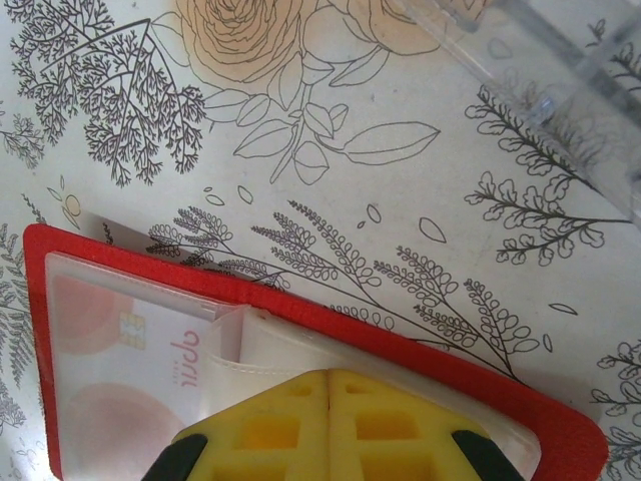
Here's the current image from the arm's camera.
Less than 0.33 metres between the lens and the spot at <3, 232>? yes
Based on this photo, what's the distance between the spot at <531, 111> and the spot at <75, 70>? I'd say 0.125 metres.
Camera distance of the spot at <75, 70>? Roughly 0.117 metres from the viewpoint.
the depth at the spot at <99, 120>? Approximately 0.117 metres.
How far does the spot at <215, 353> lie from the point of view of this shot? The camera is 0.104 metres from the spot at <215, 353>.
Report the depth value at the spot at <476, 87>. Its depth is about 0.073 metres.
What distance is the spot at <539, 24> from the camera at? Maybe 0.067 metres.
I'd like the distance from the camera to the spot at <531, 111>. Close to 0.071 metres.
